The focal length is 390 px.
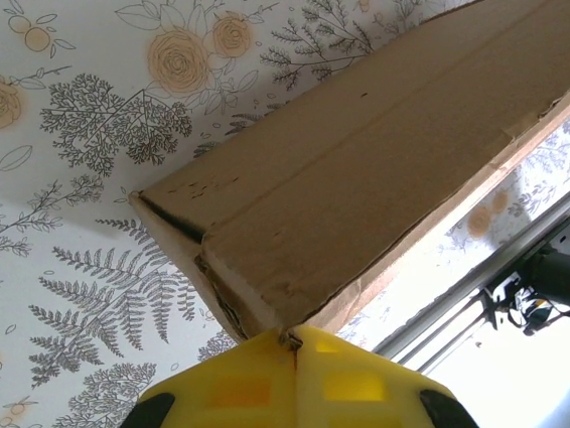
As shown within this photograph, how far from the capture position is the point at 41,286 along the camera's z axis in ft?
0.785

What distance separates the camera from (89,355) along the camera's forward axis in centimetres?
26.2

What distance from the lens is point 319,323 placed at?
0.300ft

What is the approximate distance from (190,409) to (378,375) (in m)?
0.032

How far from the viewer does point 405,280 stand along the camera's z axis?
0.397m

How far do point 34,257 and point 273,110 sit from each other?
0.183m

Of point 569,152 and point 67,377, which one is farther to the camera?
point 569,152

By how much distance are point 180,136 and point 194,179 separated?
2.31 inches

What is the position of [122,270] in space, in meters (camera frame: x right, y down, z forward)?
(-0.107, 0.037, 0.261)

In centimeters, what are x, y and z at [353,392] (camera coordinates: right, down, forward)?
(1.3, 3.3, 7.3)

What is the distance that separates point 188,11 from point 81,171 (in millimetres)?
122

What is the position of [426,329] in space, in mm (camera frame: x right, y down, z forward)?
(156, 128, 432)

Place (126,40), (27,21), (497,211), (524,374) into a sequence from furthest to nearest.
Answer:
(524,374)
(497,211)
(126,40)
(27,21)

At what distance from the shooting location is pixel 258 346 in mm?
81

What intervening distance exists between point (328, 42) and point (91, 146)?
0.620 feet

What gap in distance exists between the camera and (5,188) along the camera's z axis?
0.220m

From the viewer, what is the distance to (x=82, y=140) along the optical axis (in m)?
0.234

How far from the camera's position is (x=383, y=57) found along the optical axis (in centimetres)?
27.9

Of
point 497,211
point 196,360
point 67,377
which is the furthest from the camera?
point 497,211

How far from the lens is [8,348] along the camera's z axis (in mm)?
238

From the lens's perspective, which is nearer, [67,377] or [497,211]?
[67,377]

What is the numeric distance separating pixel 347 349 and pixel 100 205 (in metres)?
0.213

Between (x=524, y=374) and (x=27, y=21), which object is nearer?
(x=27, y=21)
